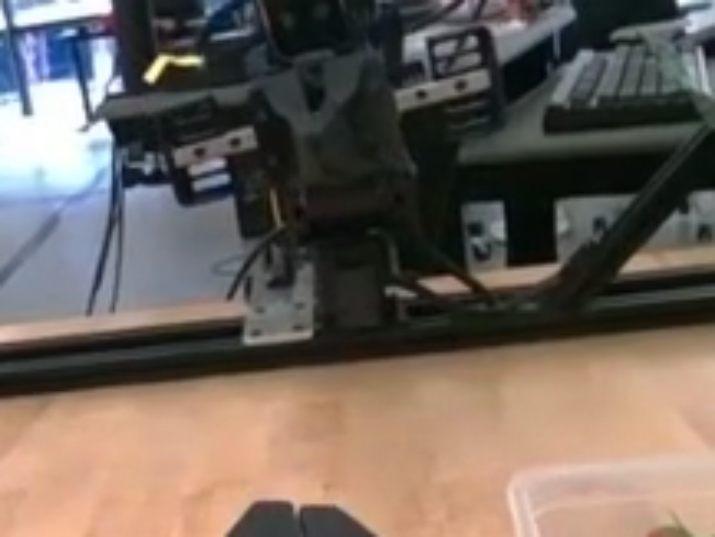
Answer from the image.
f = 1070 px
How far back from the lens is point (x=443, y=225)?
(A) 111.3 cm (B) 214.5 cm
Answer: (A)
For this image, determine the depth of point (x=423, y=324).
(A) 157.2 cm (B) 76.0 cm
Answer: (B)
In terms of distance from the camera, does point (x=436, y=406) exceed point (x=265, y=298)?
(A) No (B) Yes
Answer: (A)
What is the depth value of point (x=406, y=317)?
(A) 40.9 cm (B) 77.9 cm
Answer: (B)
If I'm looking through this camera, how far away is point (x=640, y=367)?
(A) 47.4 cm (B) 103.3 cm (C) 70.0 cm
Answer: (C)
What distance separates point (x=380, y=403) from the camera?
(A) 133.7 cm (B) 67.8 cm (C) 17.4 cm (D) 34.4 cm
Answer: (B)
